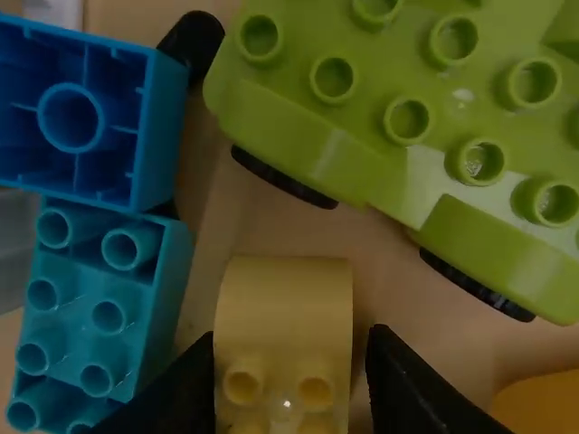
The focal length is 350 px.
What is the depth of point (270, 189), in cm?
9.7
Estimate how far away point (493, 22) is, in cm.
6.7
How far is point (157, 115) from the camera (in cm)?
7.4
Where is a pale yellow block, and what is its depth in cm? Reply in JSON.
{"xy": [282, 338], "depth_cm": 8.0}
